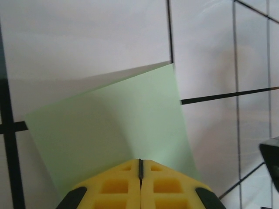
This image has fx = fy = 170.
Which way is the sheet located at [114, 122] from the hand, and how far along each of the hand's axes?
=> 1.6 centimetres to the left, then 2.0 centimetres up, then 1.5 centimetres forward
